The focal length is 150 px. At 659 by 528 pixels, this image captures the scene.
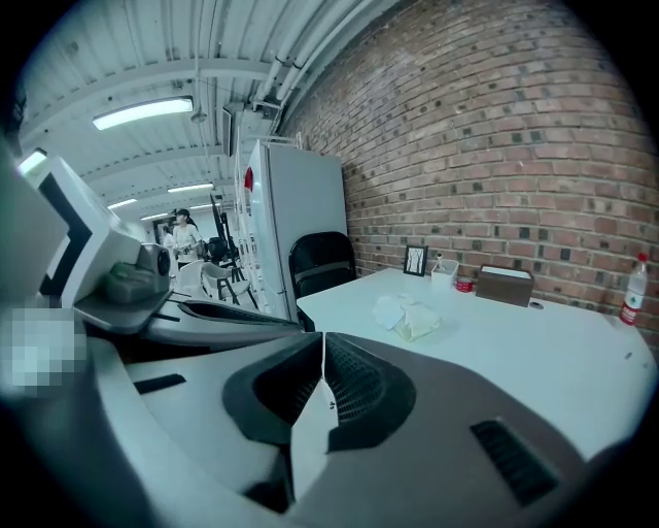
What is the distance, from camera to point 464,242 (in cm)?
53.4

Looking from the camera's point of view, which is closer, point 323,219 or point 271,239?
point 271,239

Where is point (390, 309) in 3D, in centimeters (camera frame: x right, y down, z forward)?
(15.9, 12.9, 36.4)

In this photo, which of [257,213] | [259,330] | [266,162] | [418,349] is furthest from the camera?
[257,213]

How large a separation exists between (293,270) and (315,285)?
161 mm

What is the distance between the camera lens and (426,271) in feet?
2.324

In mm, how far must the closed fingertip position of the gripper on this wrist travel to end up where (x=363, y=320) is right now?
379

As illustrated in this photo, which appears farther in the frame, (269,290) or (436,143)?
(269,290)

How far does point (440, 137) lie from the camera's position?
0.496m

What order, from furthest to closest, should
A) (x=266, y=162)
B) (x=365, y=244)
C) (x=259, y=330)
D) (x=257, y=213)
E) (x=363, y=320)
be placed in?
(x=365, y=244) → (x=257, y=213) → (x=266, y=162) → (x=363, y=320) → (x=259, y=330)

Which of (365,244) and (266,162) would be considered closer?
(266,162)

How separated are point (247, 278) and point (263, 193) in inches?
66.24

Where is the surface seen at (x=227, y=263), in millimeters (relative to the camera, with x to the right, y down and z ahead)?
(-1921, 94, 2675)

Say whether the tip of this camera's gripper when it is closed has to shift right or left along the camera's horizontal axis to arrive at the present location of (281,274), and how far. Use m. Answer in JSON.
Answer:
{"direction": "left", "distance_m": 0.246}

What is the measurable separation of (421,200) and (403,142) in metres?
0.325

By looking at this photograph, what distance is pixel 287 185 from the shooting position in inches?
31.12

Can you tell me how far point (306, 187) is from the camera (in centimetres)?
85.3

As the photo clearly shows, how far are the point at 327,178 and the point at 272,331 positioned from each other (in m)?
1.000

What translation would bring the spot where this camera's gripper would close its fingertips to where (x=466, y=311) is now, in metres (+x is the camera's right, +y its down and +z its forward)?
(0.435, 0.111, 0.263)

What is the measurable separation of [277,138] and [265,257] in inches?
45.71

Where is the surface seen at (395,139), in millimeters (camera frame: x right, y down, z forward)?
(366, -637, 676)

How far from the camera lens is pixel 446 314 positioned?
389 millimetres

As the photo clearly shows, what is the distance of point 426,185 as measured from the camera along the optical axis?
621mm

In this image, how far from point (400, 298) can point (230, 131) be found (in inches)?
112.41

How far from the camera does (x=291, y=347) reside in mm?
78

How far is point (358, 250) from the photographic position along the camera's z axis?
110.7 cm

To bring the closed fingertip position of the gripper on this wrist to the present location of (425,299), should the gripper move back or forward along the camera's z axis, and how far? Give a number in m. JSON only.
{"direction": "forward", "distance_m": 0.388}
